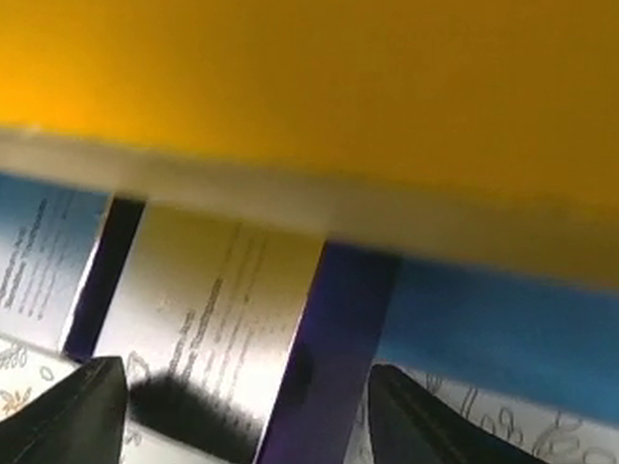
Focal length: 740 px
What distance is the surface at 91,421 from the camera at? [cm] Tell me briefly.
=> The depth at the surface at 91,421 is 11.8 centimetres.
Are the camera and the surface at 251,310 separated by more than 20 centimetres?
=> no
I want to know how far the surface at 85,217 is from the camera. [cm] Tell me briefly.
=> The depth at the surface at 85,217 is 16.8 centimetres.
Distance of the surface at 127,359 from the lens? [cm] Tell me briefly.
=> The depth at the surface at 127,359 is 15.2 centimetres.
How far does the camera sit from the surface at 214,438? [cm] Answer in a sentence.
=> The surface at 214,438 has a depth from the camera of 13.7 centimetres.
